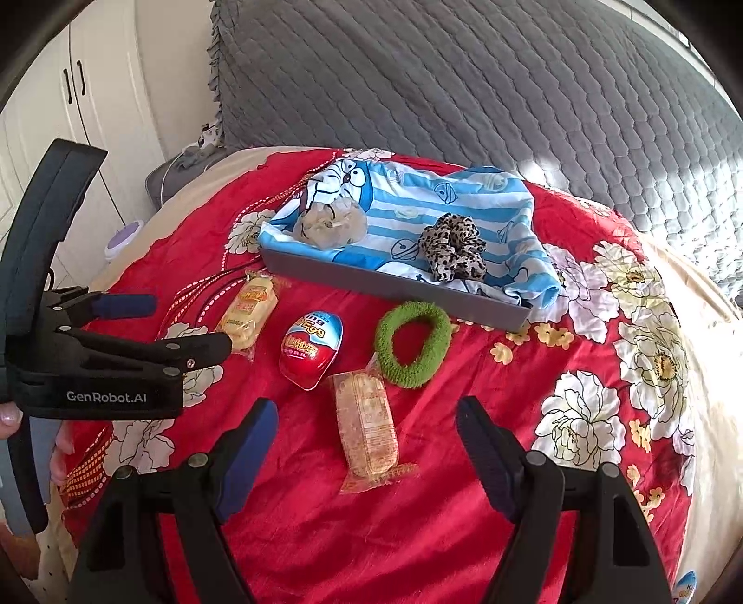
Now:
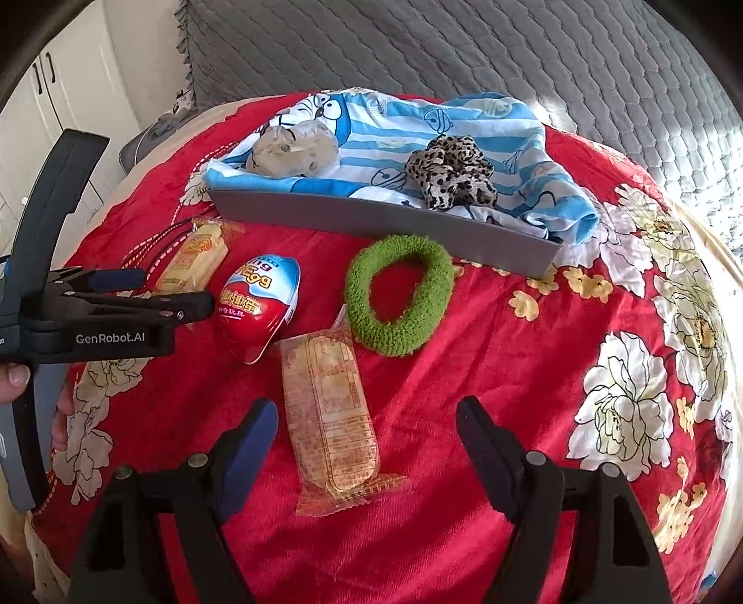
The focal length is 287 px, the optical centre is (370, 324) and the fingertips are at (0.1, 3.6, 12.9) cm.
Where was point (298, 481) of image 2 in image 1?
[345, 468]
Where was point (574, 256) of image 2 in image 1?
[545, 314]
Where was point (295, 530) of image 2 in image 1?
[336, 508]
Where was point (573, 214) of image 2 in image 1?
[539, 288]
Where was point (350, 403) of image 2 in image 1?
[382, 416]
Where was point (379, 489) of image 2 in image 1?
[398, 474]
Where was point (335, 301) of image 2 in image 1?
[367, 349]
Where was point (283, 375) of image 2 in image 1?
[336, 398]
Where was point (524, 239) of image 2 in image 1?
[503, 306]
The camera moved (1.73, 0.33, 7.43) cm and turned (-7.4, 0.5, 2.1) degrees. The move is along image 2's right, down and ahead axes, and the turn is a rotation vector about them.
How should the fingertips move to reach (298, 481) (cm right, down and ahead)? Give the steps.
Match in image 1: (345, 468)
Lens distortion: large, but it has little effect on this depth
Without the rotation = (345, 468) rotated by (7.4, -0.5, -2.1) degrees = (348, 425)
Disparity in y = 425 - 481 = -56 px
Pixels from centre = 425 - 324 = 101 px
Depth = (focal length * move down - pixels from centre * move ahead) / disparity = (287 * 0.33 - 101 * 7.43) / (-56) = (94.71 - 750.43) / (-56) = -655.72 / (-56) = 11.7 cm
Right of the camera: about -3.4 cm
Down from the camera: about 7.4 cm
From the fingertips = (right, down, depth) - fingertips = (-3.4, 7.4, 11.7) - (0.1, 3.6, 12.9) = (-3.5, 3.8, -1.2) cm
Between the fingers? no
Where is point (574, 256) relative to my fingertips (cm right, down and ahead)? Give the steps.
Match in image 1: (545, 314)
Lens distortion: too large to triangulate
Estimated depth: about 17.8 cm
Right of the camera: about 16.0 cm
Down from the camera: about -5.3 cm
From the fingertips = (right, down, depth) - fingertips = (16.0, -5.3, 17.8) - (0.1, 3.6, 12.9) = (15.9, -8.9, 4.9) cm
Between the fingers? no
